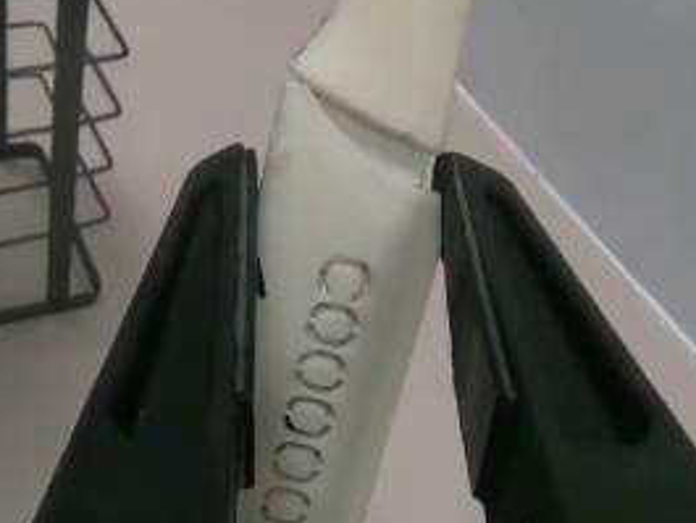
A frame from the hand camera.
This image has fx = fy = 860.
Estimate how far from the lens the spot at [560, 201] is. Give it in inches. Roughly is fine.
26
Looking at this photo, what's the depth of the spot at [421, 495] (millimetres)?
495
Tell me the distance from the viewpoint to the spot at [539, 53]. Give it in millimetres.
656
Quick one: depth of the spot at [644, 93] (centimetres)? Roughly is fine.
61
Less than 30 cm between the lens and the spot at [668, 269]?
No.
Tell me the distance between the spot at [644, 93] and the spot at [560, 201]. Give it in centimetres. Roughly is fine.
10
